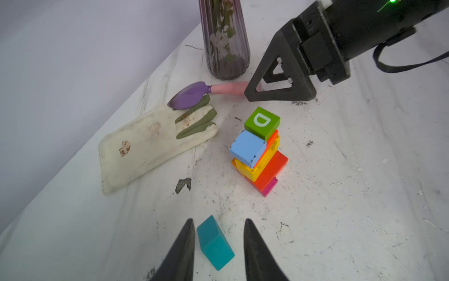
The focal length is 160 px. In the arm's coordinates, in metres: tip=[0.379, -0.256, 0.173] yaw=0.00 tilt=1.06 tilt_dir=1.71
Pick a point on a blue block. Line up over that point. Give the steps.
Blue block: at (215, 249)
Spot straight below the gripper: (245, 240)
Gap right in the picture ≈ -0.037 m
Gap up in the picture ≈ -0.009 m
Picture right, in the arm's axes = (cos(yaw), sin(yaw)) = (cos(0.00), sin(0.00)) = (1.000, 0.000)
Picture up, in the arm's axes = (-sin(yaw), cos(yaw)) = (0.000, 1.000)
Move = gap right * picture right + gap up * picture up = -0.037 * (1.000, 0.000) + (-0.009) * (0.000, 1.000) = (-0.037, -0.009) m
New position = tip + move = (0.379, -0.256) + (-0.037, -0.009) = (0.342, -0.265) m
Length of the move = sqrt((-0.037)^2 + (-0.009)^2) = 0.038 m
Lined up already (within 0.02 m)? 0.038 >= 0.02, so no
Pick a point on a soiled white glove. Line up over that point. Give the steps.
Soiled white glove: at (150, 139)
Spot straight below the gripper: (245, 240)
Gap right in the picture ≈ -0.173 m
Gap up in the picture ≈ 0.166 m
Picture right, in the arm's axes = (cos(yaw), sin(yaw)) = (cos(0.00), sin(0.00)) = (1.000, 0.000)
Picture up, in the arm's axes = (-sin(yaw), cos(yaw)) = (0.000, 1.000)
Move = gap right * picture right + gap up * picture up = -0.173 * (1.000, 0.000) + 0.166 * (0.000, 1.000) = (-0.173, 0.166) m
New position = tip + move = (0.379, -0.256) + (-0.173, 0.166) = (0.206, -0.090) m
Length of the move = sqrt((-0.173)^2 + 0.166^2) = 0.240 m
Lined up already (within 0.02 m)? 0.240 >= 0.02, so no
